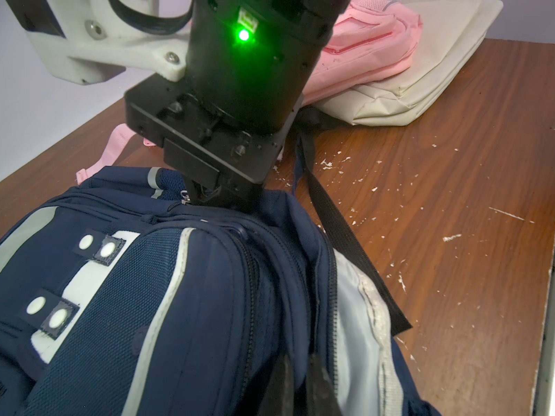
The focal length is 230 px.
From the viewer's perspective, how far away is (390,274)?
19.9cm

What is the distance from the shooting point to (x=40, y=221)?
196 millimetres

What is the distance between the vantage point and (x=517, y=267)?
182mm

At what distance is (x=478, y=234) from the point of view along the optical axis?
0.663ft

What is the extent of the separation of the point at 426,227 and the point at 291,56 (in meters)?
0.20

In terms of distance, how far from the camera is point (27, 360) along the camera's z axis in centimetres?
12.9

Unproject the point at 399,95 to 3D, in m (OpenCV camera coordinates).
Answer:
(0.148, -0.127, 0.271)

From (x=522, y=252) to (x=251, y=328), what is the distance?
24.5cm

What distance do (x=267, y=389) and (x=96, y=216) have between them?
0.602ft

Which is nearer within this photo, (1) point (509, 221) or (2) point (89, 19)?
(2) point (89, 19)

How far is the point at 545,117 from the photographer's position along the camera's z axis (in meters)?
0.26

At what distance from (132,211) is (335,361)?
0.18 m

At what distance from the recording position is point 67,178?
0.37 m

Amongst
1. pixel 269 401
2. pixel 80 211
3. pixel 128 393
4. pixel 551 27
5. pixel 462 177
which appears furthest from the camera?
pixel 551 27

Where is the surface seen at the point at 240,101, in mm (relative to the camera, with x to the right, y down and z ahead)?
(-17, -47, 111)

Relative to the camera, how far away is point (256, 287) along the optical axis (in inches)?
4.23

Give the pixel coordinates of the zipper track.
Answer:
(334, 300)

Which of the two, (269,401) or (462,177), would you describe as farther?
(462,177)
